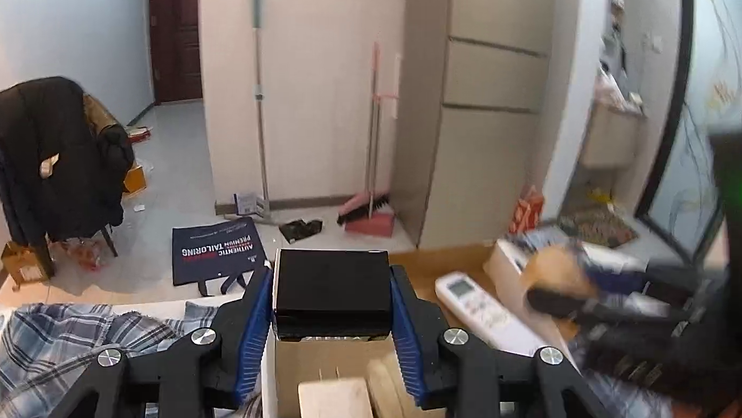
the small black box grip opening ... 1.5 inches
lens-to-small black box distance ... 4.1 inches
